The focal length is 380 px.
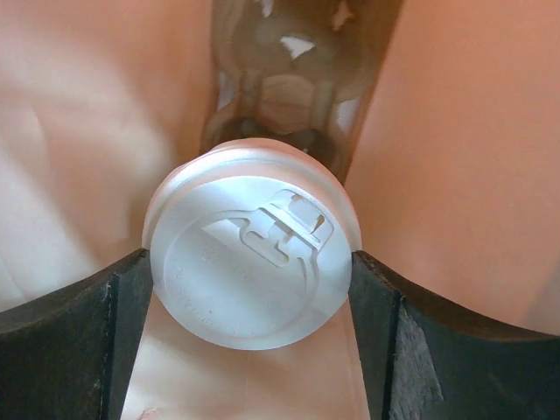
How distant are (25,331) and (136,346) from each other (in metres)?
0.06

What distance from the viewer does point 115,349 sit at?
0.11 m

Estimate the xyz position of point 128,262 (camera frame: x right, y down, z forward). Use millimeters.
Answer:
(-51, 18, 125)

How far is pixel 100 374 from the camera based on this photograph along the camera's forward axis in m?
0.10

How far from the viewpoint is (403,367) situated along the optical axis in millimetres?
90

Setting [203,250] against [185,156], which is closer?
[203,250]

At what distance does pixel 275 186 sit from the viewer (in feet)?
0.43

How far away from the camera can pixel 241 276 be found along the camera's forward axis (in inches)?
5.63

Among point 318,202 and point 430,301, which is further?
point 318,202

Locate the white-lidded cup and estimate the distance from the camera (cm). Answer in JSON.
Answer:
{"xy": [248, 249], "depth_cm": 13.9}

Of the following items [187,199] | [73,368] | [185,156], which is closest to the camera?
[73,368]

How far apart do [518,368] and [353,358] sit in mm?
200

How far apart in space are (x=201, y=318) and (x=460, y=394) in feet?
0.34

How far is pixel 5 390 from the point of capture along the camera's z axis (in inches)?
2.40

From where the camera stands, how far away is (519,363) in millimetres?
50

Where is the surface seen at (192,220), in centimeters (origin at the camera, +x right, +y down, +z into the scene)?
(-3.1, 0.4, 13.3)

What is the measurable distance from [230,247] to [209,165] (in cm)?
3.0

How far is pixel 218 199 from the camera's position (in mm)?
130
